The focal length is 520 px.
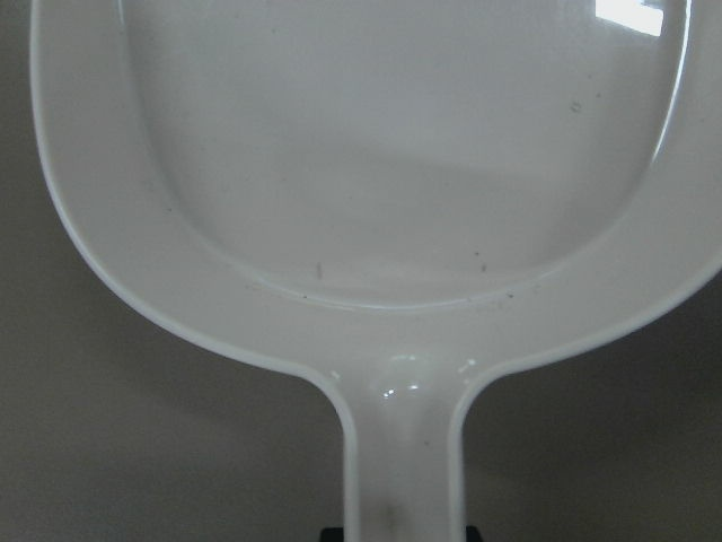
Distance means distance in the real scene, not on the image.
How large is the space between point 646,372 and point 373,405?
0.135m

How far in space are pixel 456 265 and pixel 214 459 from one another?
14.7 cm

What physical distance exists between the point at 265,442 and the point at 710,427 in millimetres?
192

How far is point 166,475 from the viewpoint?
0.249 m

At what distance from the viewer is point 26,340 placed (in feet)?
0.844

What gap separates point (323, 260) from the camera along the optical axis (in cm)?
19.9

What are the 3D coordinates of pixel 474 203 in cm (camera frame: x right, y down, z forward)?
(4.2, -2.6, 19.7)

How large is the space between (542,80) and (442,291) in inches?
3.44

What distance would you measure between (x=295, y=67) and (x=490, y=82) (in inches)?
2.95

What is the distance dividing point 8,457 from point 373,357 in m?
0.212

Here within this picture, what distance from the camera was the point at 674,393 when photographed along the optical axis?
22.0cm

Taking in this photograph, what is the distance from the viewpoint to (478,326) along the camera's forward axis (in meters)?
0.174

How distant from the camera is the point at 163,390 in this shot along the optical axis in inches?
9.75

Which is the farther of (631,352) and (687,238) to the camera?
(631,352)

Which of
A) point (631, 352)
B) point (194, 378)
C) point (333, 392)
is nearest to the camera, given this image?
point (333, 392)

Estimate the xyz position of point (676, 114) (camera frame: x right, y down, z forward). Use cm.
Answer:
(11.3, -5.7, 18.8)

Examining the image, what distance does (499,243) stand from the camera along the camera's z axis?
0.194 meters

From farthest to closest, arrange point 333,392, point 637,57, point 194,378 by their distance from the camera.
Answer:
point 194,378, point 637,57, point 333,392

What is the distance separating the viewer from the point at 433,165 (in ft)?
0.653

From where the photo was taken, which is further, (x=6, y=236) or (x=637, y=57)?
(x=6, y=236)

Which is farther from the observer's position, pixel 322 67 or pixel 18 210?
pixel 18 210

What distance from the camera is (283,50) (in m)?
0.204

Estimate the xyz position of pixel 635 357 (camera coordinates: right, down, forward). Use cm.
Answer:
(11.6, 3.5, 22.2)
